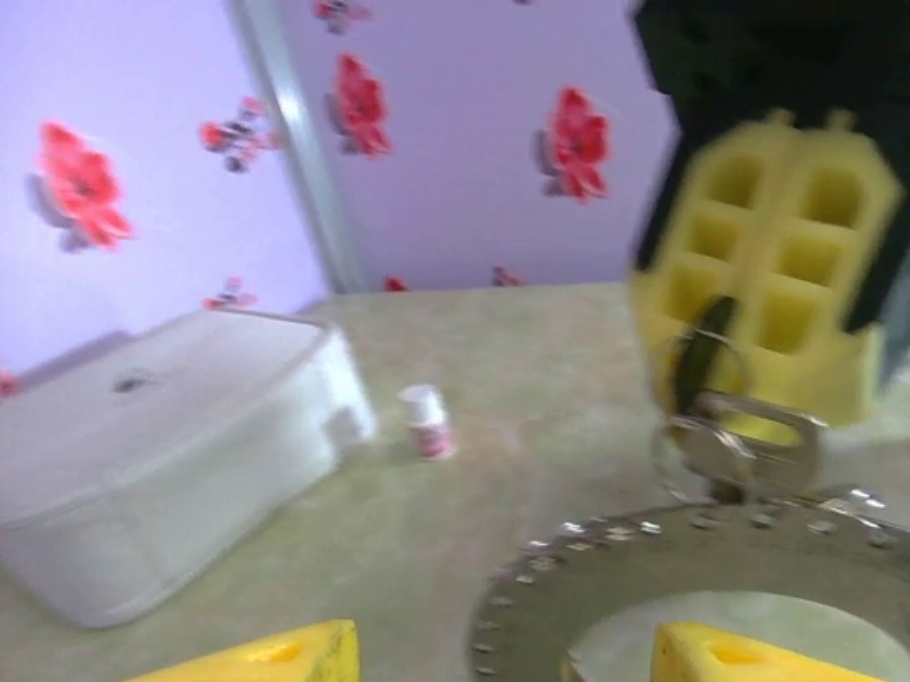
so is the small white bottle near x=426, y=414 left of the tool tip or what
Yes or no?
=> Yes
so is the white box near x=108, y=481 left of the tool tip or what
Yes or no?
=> Yes
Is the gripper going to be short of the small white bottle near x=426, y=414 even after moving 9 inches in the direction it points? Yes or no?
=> Yes
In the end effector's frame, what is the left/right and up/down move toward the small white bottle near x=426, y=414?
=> Left 57 millimetres, down 161 millimetres
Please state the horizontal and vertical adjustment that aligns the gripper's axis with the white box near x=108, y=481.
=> Left 228 millimetres, down 150 millimetres
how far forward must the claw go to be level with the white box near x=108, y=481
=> Around 235 millimetres
